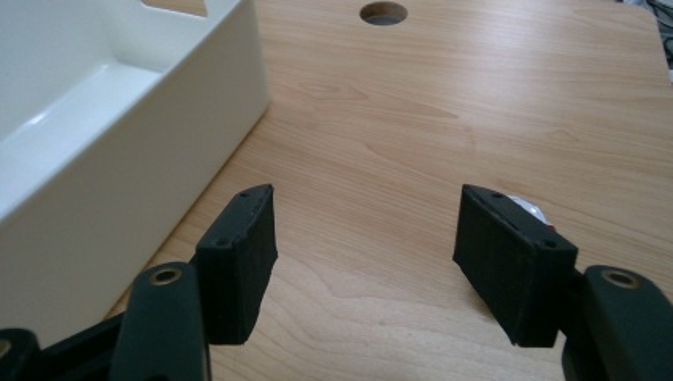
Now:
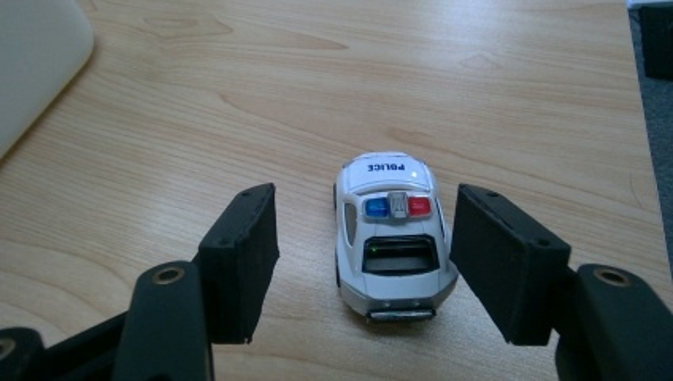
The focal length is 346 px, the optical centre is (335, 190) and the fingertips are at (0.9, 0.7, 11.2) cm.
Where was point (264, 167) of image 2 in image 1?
[407, 200]
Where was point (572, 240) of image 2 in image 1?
[647, 271]
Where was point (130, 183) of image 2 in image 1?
[307, 202]
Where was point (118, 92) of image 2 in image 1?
[288, 136]
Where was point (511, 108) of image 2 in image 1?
[590, 172]
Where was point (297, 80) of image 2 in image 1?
[422, 138]
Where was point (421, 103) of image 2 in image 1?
[519, 163]
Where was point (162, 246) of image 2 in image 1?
[339, 249]
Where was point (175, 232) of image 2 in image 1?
[348, 240]
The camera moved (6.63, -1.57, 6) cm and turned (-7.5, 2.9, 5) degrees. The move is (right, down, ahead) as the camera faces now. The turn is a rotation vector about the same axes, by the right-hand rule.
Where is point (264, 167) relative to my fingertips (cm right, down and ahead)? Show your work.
In image 1: (407, 200)
Lens distortion: small
With the camera's turn undone = (407, 200) rotated by (7.5, -2.9, -5) degrees = (388, 149)
Shift in x = 388 - 264 = 124 px
Pixels from centre = 388 - 335 = 53 px
Depth = (focal length * move right - pixels from centre * move ahead) / shift = (346 * 6.63 - 53 * 6) / 124 = (2293.98 - 318) / 124 = 1975.98 / 124 = 15.9 cm
Right of the camera = (x - centre x) * depth / focal length = (264 - 335) * 15.9 / 346 = -3.3 cm
Down from the camera = (y - centre y) * depth / focal length = (167 - 190) * 15.9 / 346 = -1.1 cm
Offset = (right, down, depth) - fingertips = (-3.3, -1.1, 15.9) - (0.9, 0.7, 11.2) = (-4.2, -1.8, 4.7) cm
Between the fingers? no
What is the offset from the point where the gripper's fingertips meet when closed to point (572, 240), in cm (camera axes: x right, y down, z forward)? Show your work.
In image 1: (647, 271)
Lens distortion: small
With the camera's turn undone = (647, 271) rotated by (7.5, -2.9, -5) degrees = (616, 197)
Shift in x = 616 - 572 = 44 px
Pixels from centre = 616 - 335 = 281 px
Depth = (focal length * move right - pixels from centre * move ahead) / shift = (346 * 6.63 - 281 * 6) / 44 = (2293.98 - 1686) / 44 = 607.98 / 44 = 13.8 cm
Right of the camera = (x - centre x) * depth / focal length = (572 - 335) * 13.8 / 346 = 9.5 cm
Down from the camera = (y - centre y) * depth / focal length = (240 - 190) * 13.8 / 346 = 2.0 cm
Offset = (right, down, depth) - fingertips = (9.5, 2.0, 13.8) - (0.9, 0.7, 11.2) = (8.6, 1.3, 2.6) cm
Between the fingers? no
